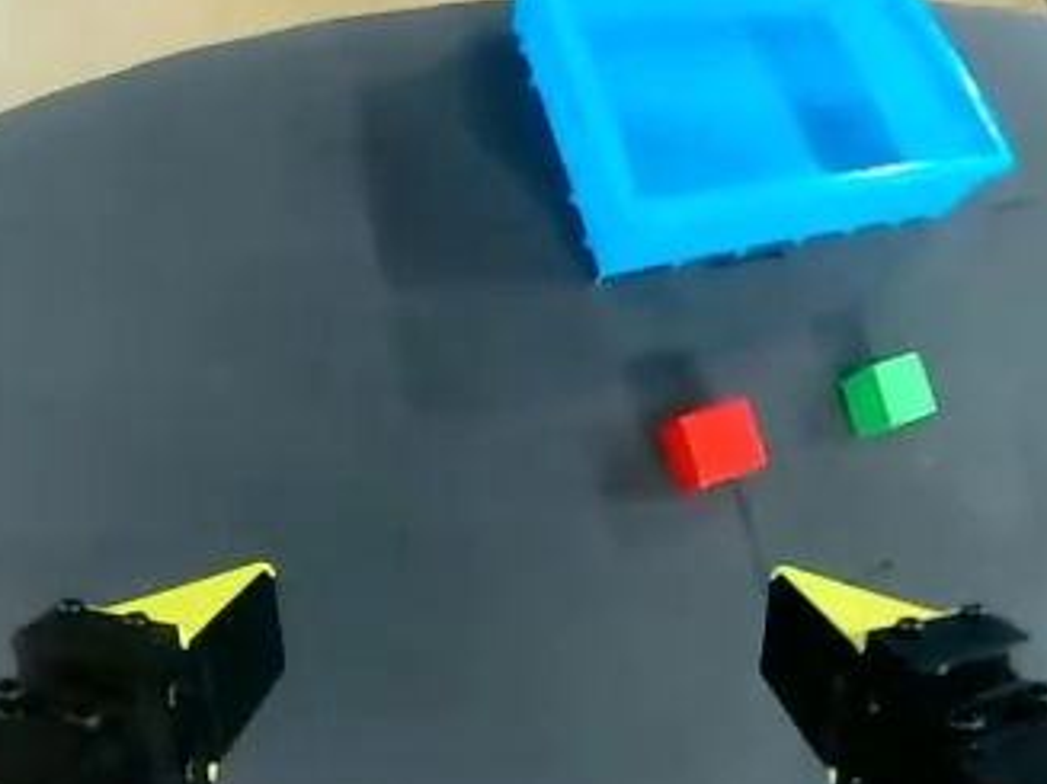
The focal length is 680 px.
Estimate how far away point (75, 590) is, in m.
0.23
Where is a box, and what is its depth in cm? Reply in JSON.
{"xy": [779, 219], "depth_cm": 27.4}
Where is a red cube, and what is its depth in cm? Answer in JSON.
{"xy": [712, 443], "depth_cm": 25.2}
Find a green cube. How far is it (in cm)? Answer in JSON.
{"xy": [891, 388], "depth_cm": 26.5}
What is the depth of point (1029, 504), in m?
0.28
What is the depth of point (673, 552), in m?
0.26
